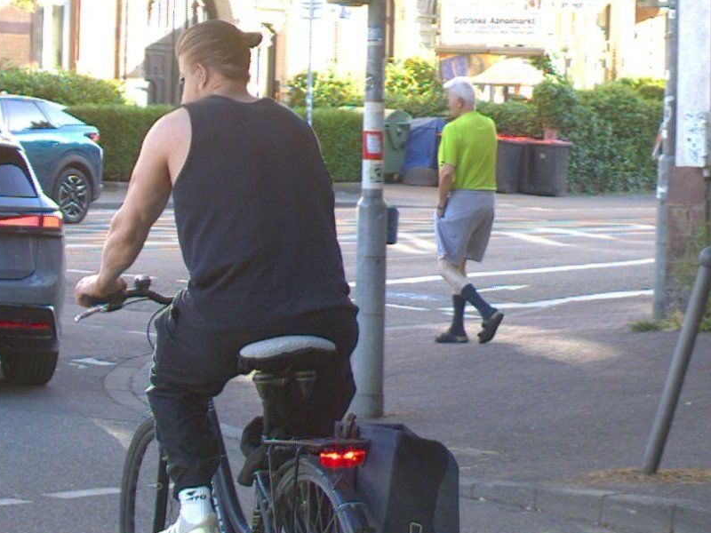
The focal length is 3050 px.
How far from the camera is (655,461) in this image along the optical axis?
1381 centimetres

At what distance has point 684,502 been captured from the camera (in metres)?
12.1

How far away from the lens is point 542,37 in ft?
196

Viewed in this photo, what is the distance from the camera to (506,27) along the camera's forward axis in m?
60.1

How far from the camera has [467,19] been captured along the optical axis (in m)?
60.6

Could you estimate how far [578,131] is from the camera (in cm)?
5879

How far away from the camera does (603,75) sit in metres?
67.9

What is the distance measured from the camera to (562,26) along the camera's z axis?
195 feet

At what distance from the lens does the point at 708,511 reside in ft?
38.5
